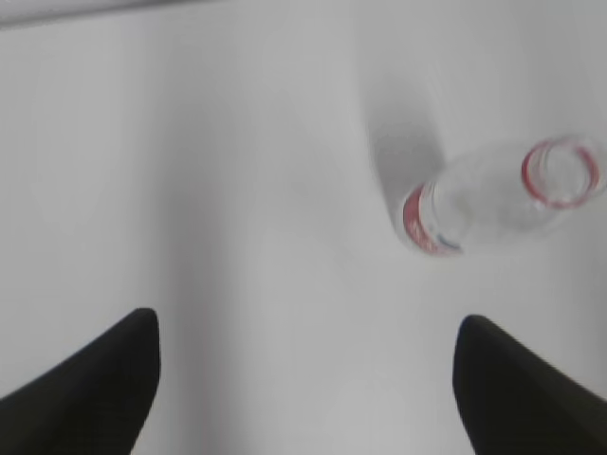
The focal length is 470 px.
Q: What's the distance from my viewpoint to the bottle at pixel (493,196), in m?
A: 0.254 meters
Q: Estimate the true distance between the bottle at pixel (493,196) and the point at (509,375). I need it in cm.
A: 17.7 centimeters
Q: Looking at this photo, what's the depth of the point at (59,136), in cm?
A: 44.3 centimeters
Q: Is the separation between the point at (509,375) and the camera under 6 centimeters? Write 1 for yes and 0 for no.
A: 0
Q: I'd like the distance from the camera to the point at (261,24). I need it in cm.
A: 47.0 centimeters
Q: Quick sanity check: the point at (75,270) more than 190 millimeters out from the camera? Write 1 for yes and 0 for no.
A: 1
